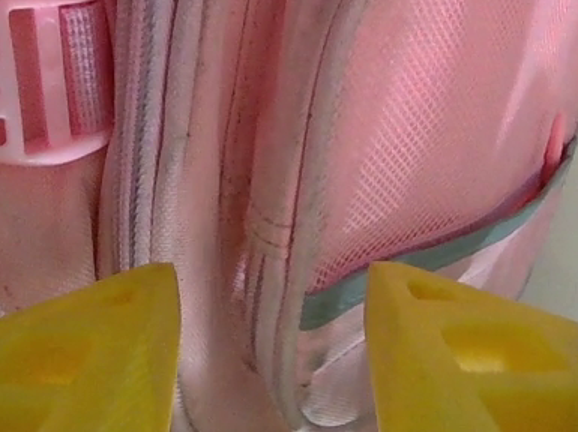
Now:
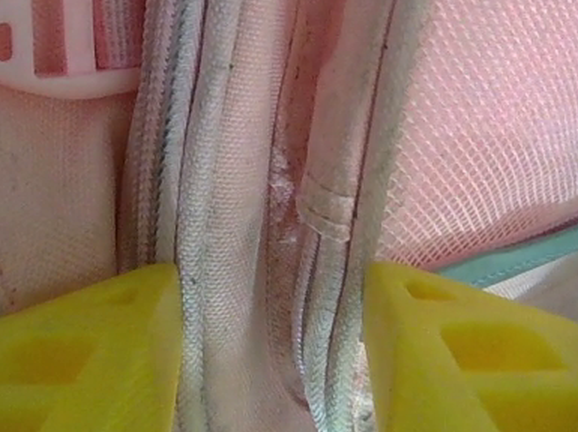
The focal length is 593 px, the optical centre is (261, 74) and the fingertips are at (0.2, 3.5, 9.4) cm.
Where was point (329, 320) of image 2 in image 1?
[274, 318]
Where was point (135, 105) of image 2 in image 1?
[106, 161]
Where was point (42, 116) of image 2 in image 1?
[33, 182]
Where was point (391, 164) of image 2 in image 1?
[318, 199]
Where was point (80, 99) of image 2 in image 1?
[61, 163]
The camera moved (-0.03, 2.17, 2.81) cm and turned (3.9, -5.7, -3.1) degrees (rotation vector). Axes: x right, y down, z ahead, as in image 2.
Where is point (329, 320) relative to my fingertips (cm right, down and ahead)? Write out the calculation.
Same point in image 1: (274, 318)
Lens distortion: small
Without the rotation = (274, 318) rotated by (-3.9, 5.7, 3.1) degrees = (320, 370)
Parallax in y = 370 − 320 = 50 px
Pixels from centre = 370 − 74 = 296 px
Depth = (focal length × move down − pixels from centre × move ahead) / parallax = (593 × 2.17 − 296 × 2.81) / 50 = (1286.81 − 831.76) / 50 = 455.05 / 50 = 9.1 cm
Right of the camera = (x − centre x) × depth / focal length = (329 − 261) × 9.1 / 593 = 1.0 cm
Down from the camera = (y − centre y) × depth / focal length = (320 − 74) × 9.1 / 593 = 3.8 cm
From the fingertips = (right, down, depth) − fingertips = (1.0, 3.8, 9.1) − (0.2, 3.5, 9.4) = (0.8, 0.3, -0.3) cm
Between the fingers? yes
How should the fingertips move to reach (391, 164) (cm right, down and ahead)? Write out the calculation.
Same point in image 1: (318, 199)
Lens distortion: small
Without the rotation = (318, 199) rotated by (-3.9, 5.7, 3.1) degrees = (372, 249)
Parallax in y = 249 − 164 = 85 px
Pixels from centre = 249 − 74 = 175 px
Depth = (focal length × move down − pixels from centre × move ahead) / parallax = (593 × 2.17 − 175 × 2.81) / 85 = (1286.81 − 491.75) / 85 = 795.06 / 85 = 9.4 cm
Right of the camera = (x − centre x) × depth / focal length = (391 − 261) × 9.4 / 593 = 2.1 cm
Down from the camera = (y − centre y) × depth / focal length = (164 − 74) × 9.4 / 593 = 1.4 cm
From the fingertips = (right, down, depth) − fingertips = (2.1, 1.4, 9.4) − (0.2, 3.5, 9.4) = (1.9, -2.1, 0.0) cm
Between the fingers? maybe
